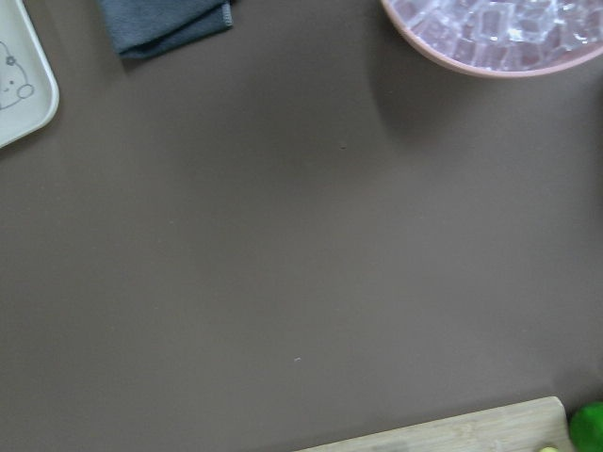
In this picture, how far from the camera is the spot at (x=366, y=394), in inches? 16.2 inches, roughly.
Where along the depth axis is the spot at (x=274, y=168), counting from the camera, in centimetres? About 40.1 centimetres.
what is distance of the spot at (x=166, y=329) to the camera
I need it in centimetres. Roughly 43.1 centimetres.
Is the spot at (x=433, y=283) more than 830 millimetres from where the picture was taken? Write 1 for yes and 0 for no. 0
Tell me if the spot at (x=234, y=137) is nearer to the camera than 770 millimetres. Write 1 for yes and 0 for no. 1
